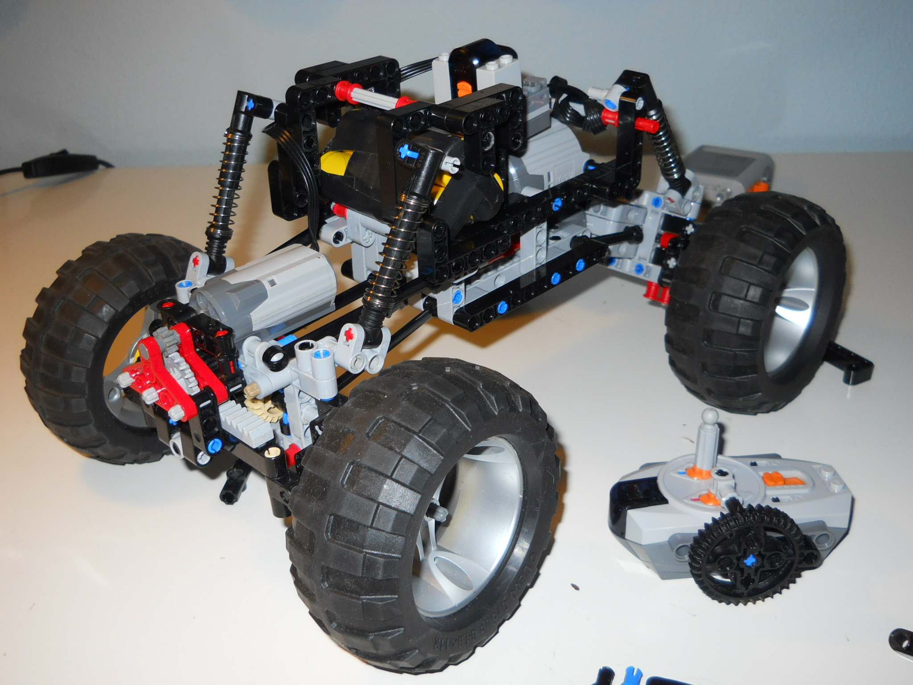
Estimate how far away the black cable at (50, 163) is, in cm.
79.0
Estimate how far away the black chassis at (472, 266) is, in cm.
38.3
